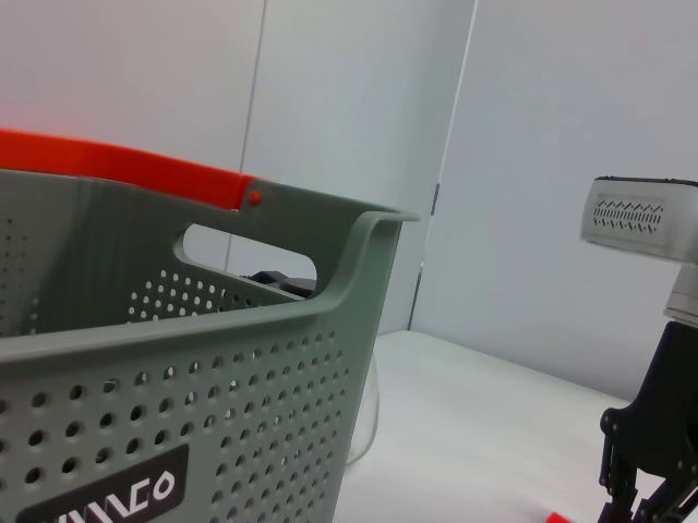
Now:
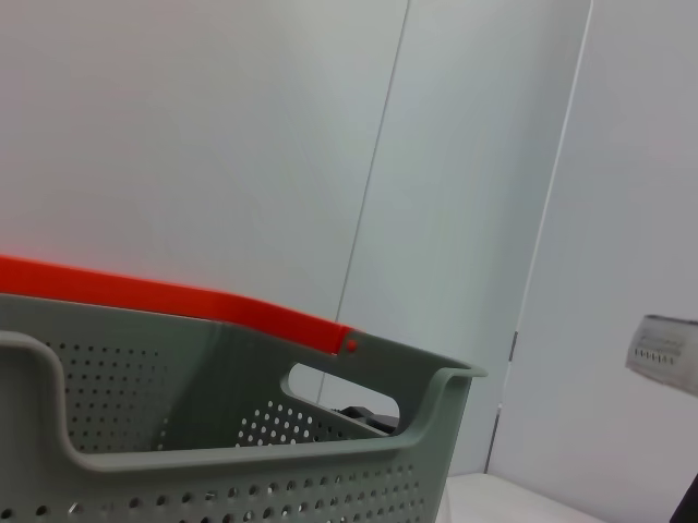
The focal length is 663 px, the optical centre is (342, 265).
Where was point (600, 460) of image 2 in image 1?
[522, 309]
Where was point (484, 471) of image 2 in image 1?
[408, 328]
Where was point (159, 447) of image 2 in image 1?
[32, 331]
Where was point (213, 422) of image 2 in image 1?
[95, 299]
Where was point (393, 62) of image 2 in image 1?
out of view
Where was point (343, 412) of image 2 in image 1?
[252, 278]
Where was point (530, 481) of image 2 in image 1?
[453, 334]
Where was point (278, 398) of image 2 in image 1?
[172, 266]
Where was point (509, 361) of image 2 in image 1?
[431, 215]
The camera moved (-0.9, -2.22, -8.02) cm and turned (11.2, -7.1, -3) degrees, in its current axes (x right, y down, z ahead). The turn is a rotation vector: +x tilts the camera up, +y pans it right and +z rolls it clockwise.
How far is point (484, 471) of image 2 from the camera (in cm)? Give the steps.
Match in image 1: (408, 328)
Lens distortion: small
Without the rotation = (408, 328) rotated by (-11.2, 7.1, 3) degrees = (490, 472)
Disparity in x = 490 − 484 = 6 px, too small to triangulate
Depth ≈ 96.8 cm
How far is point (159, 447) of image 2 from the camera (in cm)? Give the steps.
Match in image 1: (32, 331)
Lens distortion: small
Without the rotation = (32, 331) rotated by (-11.2, 7.1, 3) degrees = (112, 445)
Disparity in x = 112 − 159 = -47 px
Pixels from centre = 112 − 342 = -230 px
Depth = (focal length × move right − pixels from centre × move ahead) / disparity = (663 × (-0.9) − (-230) × (-8.02)) / (-47) = (-596.7 − 1844.6) / (-47) = -2441.3 / (-47) = 51.9 cm
